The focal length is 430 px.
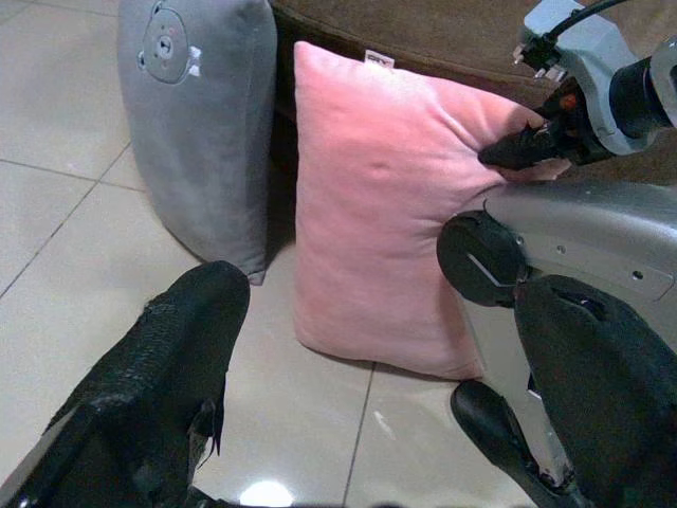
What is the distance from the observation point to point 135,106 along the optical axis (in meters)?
0.507

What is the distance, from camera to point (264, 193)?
1.932 ft

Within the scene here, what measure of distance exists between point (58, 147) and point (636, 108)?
944mm

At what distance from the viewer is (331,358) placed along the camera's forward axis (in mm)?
644

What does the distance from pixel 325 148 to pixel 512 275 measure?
20.8 centimetres

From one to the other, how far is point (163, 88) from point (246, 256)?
262mm

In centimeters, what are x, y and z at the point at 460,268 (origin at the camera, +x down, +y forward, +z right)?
(1.2, 38.7, 10.4)

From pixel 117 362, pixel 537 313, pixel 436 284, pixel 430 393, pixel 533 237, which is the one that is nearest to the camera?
pixel 117 362

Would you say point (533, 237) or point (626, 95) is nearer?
point (626, 95)

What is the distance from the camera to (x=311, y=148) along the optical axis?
1.436 feet

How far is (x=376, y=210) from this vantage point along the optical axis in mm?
420

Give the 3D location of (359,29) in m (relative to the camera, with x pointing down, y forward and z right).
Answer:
(-0.223, 0.424, 0.014)

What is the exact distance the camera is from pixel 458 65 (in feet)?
1.333

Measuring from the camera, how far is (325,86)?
15.87 inches

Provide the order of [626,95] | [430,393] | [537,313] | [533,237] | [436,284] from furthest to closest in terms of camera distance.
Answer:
[430,393] → [436,284] → [533,237] → [626,95] → [537,313]

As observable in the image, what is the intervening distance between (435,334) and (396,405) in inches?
6.17

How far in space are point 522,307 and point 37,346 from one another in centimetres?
70.8

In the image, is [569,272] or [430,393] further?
[430,393]

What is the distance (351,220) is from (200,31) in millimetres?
238

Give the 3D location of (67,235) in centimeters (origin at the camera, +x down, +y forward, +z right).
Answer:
(-3.4, 72.2, -46.8)

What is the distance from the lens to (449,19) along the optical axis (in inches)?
15.74

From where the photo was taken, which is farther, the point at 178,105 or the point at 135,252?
the point at 135,252

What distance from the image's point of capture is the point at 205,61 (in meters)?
0.434
